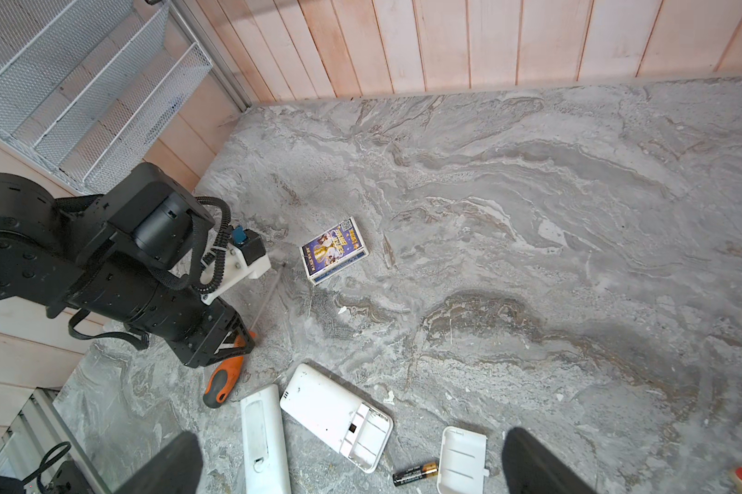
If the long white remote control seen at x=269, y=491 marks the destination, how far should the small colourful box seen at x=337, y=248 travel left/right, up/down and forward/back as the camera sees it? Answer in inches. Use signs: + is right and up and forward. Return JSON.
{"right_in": -2.6, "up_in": -9.5, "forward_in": -4.3}

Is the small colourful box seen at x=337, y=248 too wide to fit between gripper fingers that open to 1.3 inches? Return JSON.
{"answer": true}

